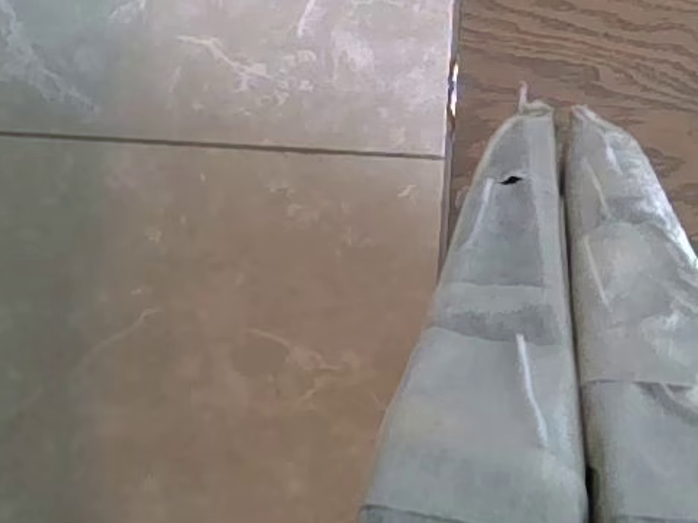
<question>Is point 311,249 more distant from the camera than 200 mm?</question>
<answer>yes</answer>
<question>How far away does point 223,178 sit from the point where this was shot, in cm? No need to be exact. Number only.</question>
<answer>62</answer>
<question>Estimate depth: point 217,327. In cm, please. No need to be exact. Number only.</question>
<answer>62</answer>
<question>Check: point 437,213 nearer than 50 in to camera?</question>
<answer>yes</answer>
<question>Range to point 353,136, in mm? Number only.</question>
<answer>603</answer>
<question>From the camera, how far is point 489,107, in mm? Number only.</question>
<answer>587</answer>
